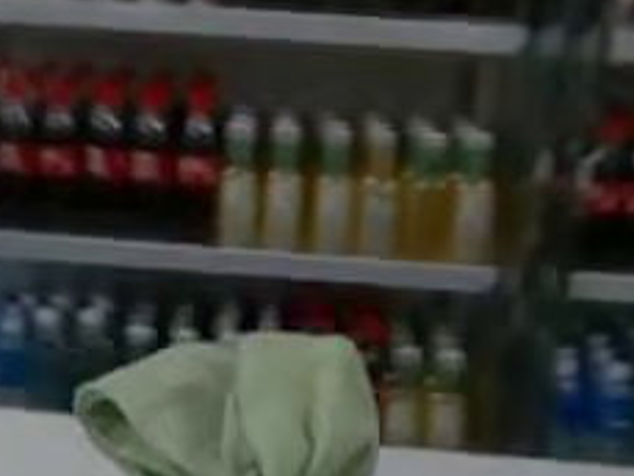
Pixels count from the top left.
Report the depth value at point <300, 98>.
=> About 5.5 ft
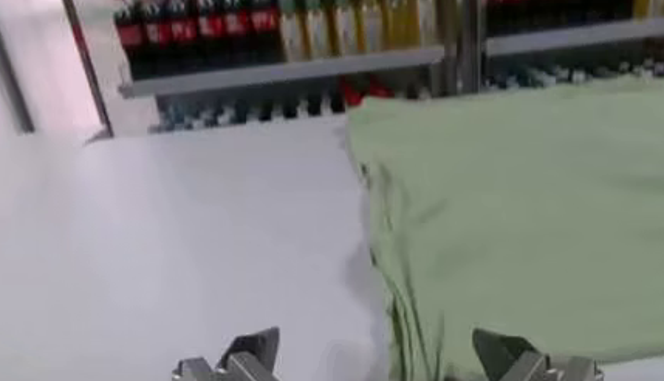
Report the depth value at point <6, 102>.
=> About 6.8 ft
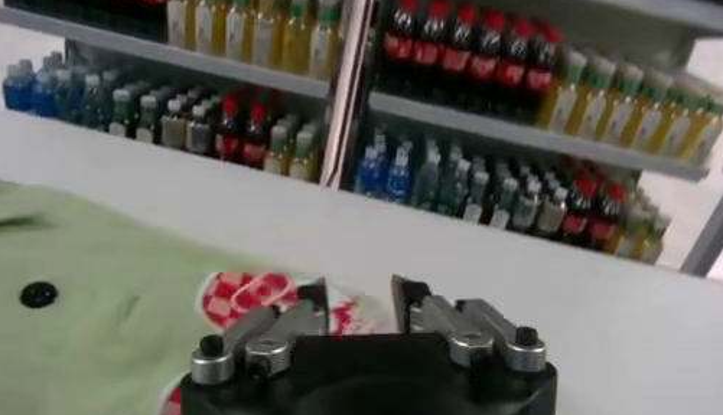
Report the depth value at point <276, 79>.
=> About 3.9 ft
